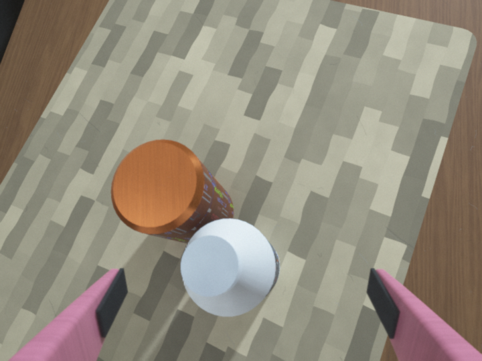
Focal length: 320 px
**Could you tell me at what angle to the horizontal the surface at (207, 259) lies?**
around 0 degrees

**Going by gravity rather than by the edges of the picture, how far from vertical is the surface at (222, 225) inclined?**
around 30 degrees

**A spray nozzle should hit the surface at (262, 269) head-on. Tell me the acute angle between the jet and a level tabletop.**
around 30 degrees

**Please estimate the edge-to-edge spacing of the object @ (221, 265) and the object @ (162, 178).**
around 0.3 in

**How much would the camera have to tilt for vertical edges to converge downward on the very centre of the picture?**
around 18 degrees

